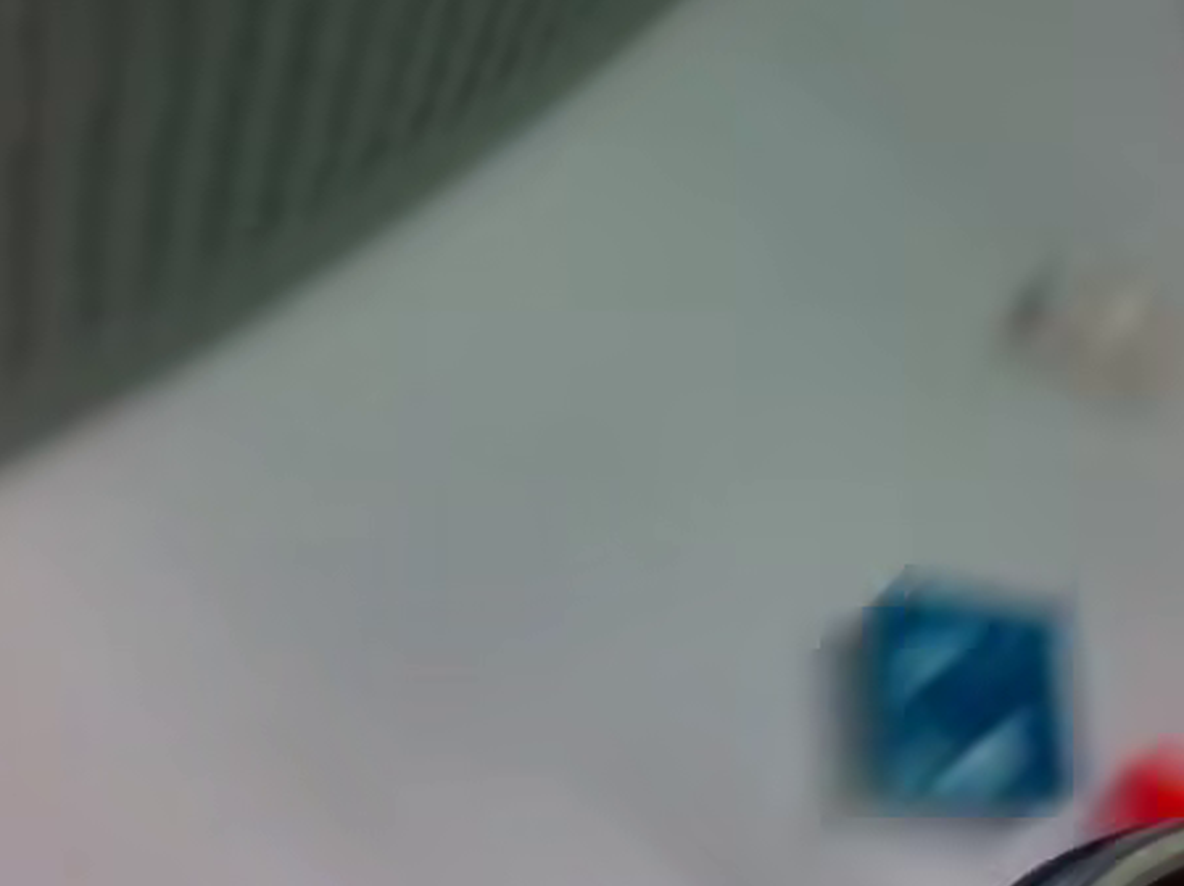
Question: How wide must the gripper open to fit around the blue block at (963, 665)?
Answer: 3.5 centimetres.

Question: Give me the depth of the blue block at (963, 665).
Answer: 27.2 centimetres.

